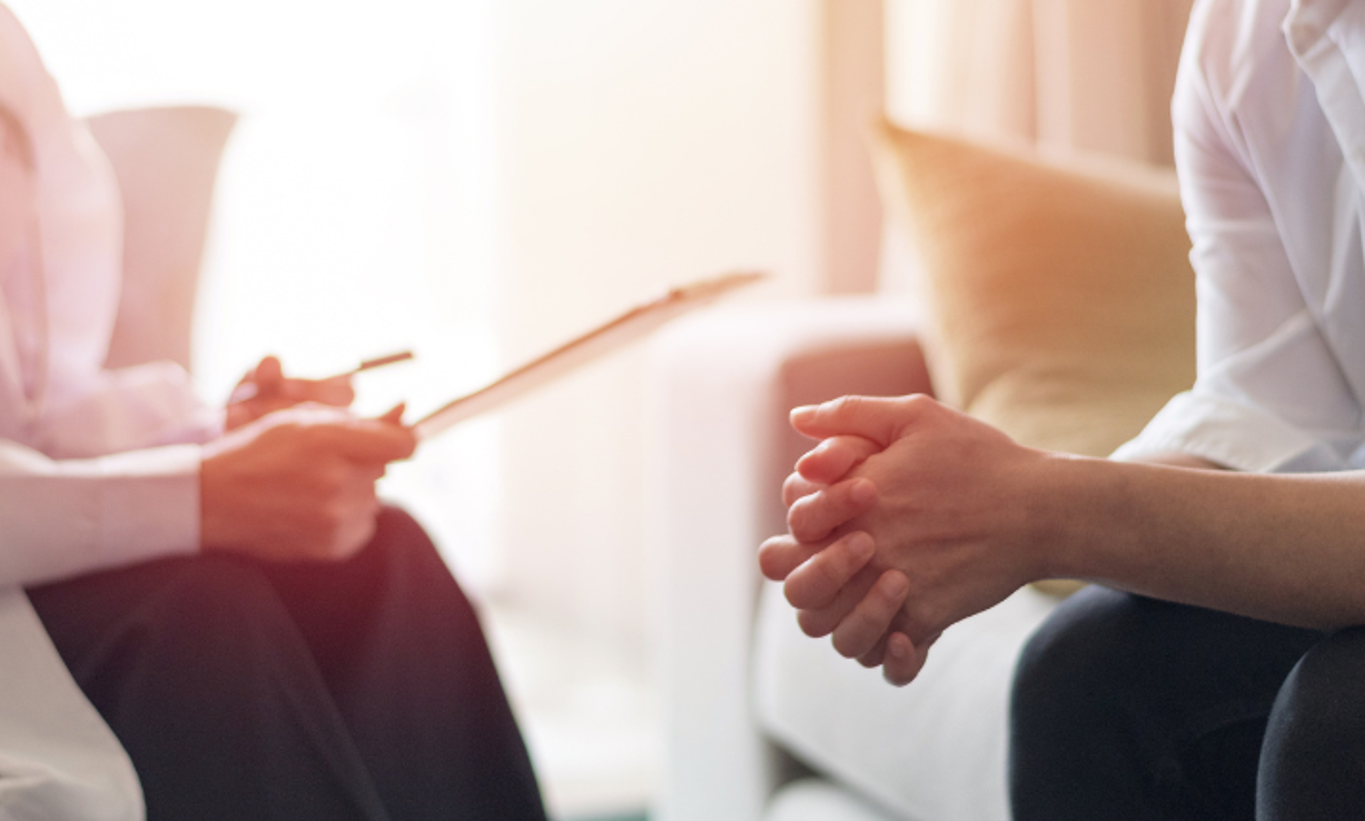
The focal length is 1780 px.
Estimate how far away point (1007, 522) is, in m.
0.826
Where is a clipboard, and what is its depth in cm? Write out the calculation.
Location: (581, 352)
Opposite edges: (417, 432), (756, 272)
Apparent span = √((756 - 417)² + (432 - 272)²) = 375 px
Real span ≈ 20.4 cm
Distance = focal length · real span / apparent span = 1780 · 20.4 / 375 = 96.8 cm
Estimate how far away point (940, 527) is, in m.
0.837
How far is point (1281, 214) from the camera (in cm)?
89.9
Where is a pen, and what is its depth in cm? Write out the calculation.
Location: (365, 365)
Opposite edges: (228, 399), (413, 356)
Apparent span = √((413 - 228)² + (399 - 356)²) = 190 px
Real span ≈ 11.7 cm
Distance = focal length · real span / apparent span = 1780 · 11.7 / 190 = 109.6 cm
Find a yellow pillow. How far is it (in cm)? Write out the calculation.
Location: (1045, 287)
Opposite edges: (888, 123), (1155, 409)
Apparent span = √((1155 - 888)² + (409 - 123)²) = 391 px
Real span ≈ 26.9 cm
Distance = focal length · real span / apparent span = 1780 · 26.9 / 391 = 122.5 cm
